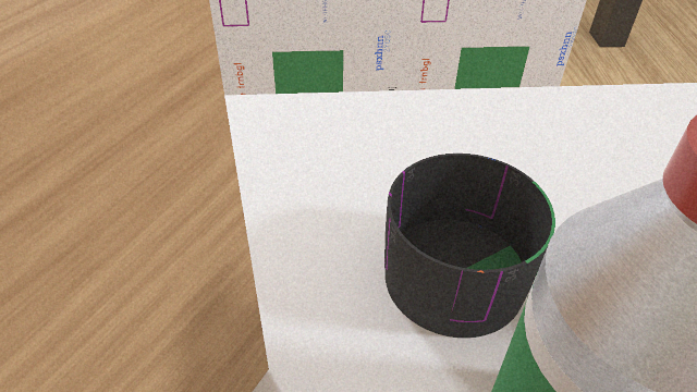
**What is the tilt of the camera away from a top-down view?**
46 deg.

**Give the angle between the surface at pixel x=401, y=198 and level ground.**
89 deg.

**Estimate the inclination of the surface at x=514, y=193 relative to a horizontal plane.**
89 deg.

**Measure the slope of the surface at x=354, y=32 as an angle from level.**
90 deg.

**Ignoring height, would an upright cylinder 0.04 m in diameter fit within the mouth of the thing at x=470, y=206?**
Yes.

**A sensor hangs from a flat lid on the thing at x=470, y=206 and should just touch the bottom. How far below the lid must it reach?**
0.04 m.

